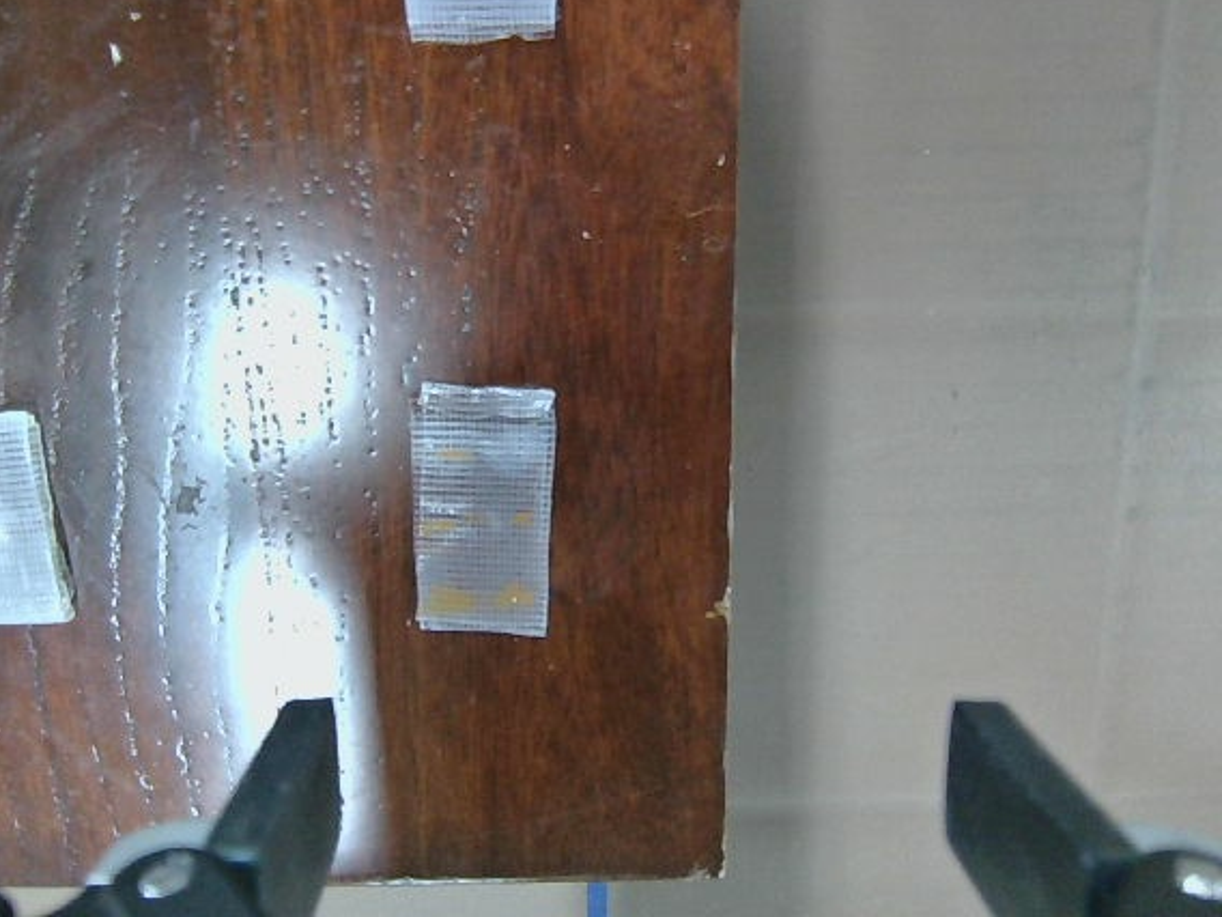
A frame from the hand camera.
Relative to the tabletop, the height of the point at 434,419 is 0.0 cm.
